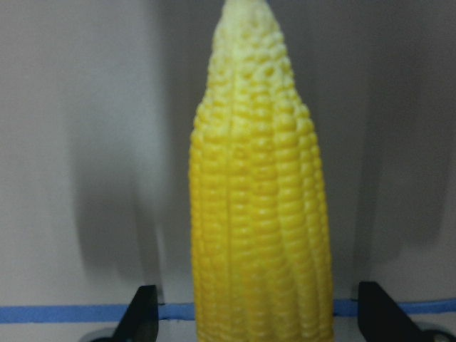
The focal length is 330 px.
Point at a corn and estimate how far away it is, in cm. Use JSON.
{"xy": [261, 256], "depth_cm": 9.9}
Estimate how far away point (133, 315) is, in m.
0.119
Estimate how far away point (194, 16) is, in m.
0.118
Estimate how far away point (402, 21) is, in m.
0.119
